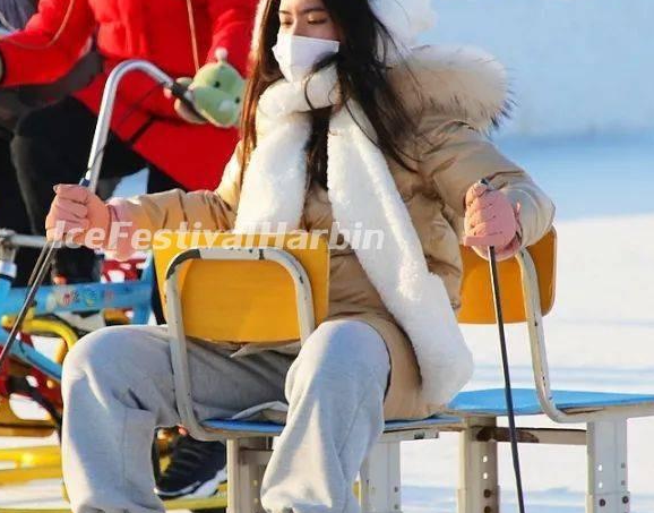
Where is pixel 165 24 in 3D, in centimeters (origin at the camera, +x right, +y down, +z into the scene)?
(-35, -51, 1114)

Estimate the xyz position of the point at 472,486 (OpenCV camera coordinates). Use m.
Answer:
(0.23, 0.37, 8.23)

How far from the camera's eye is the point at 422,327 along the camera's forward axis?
7533 millimetres

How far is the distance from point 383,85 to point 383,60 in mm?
78

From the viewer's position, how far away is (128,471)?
7.48 meters

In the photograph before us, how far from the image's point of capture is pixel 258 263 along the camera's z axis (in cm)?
754

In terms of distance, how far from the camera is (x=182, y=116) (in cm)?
1005

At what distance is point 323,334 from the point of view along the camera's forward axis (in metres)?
7.35

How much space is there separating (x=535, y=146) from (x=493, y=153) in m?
29.1

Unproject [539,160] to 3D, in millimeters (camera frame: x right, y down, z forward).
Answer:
(1443, -654, 34755)

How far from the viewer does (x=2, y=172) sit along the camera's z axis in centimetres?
1186

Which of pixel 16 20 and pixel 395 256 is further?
pixel 16 20

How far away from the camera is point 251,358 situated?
779cm

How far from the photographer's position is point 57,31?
11277 millimetres

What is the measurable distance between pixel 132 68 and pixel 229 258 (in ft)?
8.13

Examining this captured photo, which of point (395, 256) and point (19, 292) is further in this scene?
point (19, 292)

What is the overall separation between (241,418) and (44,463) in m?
3.77

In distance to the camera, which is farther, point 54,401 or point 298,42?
point 54,401

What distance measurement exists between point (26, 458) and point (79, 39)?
1.02 m

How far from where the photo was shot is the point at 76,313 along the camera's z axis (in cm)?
1077

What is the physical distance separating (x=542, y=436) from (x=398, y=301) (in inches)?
26.6
